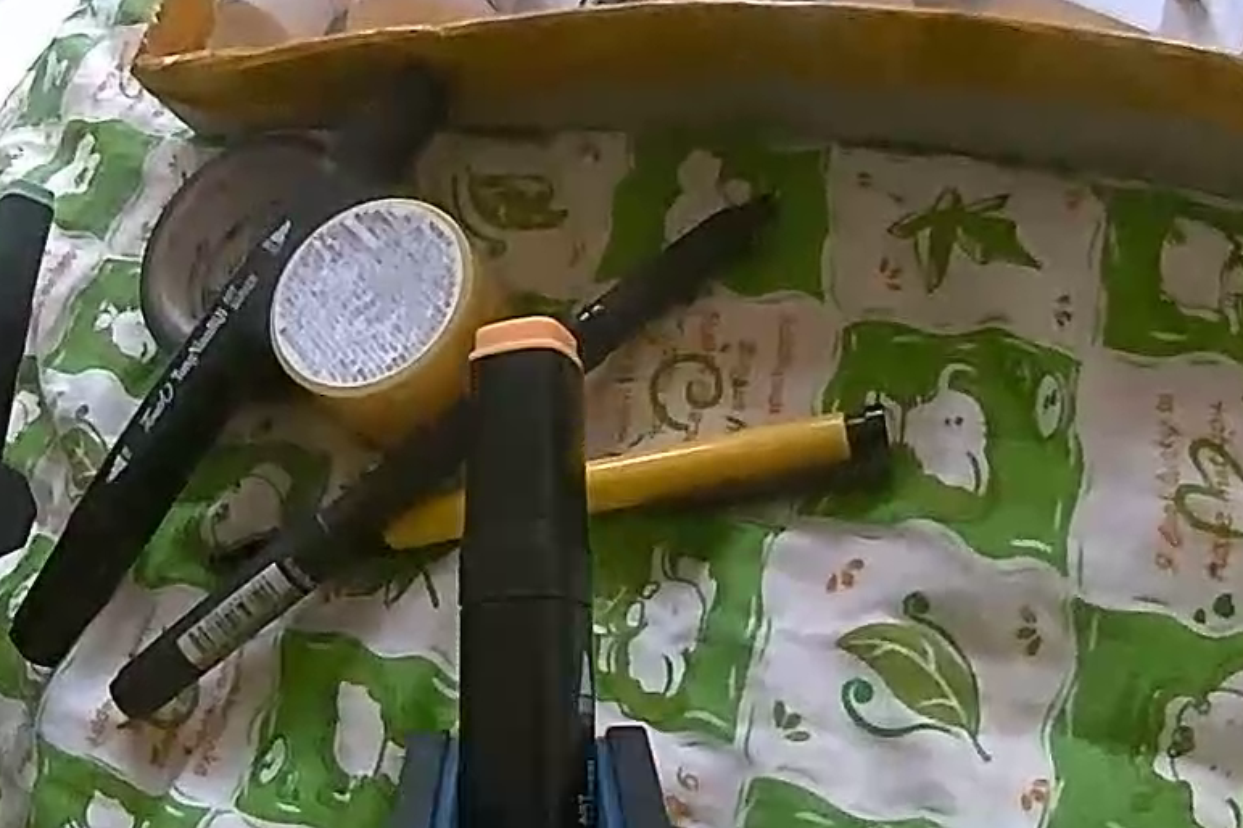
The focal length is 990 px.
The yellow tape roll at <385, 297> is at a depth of 6.8 inches.
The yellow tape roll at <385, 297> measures 1.5 inches across.
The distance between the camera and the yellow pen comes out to 6.0 inches.
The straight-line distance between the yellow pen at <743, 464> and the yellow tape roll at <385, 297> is 2.7 inches.
